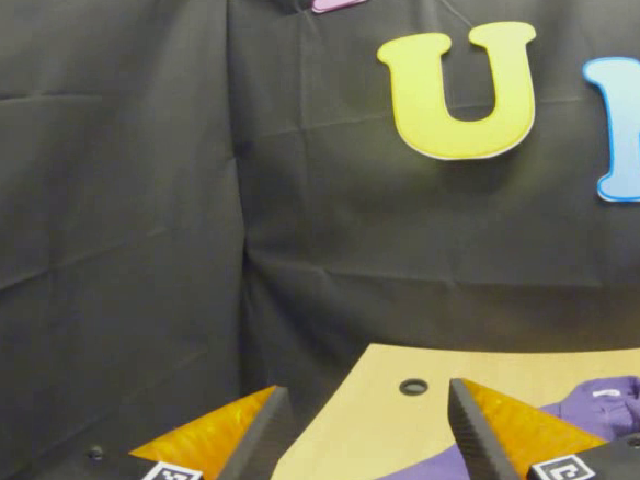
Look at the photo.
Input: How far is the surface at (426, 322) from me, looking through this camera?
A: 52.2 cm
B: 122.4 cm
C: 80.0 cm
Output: C
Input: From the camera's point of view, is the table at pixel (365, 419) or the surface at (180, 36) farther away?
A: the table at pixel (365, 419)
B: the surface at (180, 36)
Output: B
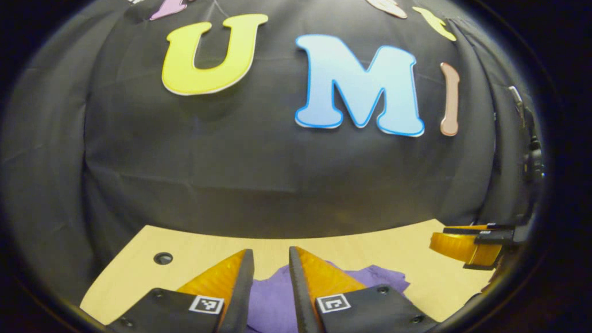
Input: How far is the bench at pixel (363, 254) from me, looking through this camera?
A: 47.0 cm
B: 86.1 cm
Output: A
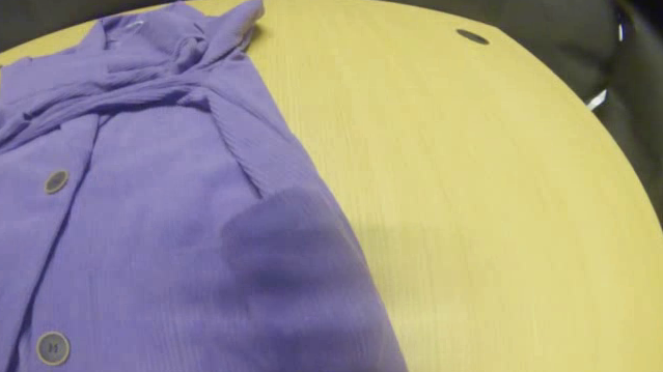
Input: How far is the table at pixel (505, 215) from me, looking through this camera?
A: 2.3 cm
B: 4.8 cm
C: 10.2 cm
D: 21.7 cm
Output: D
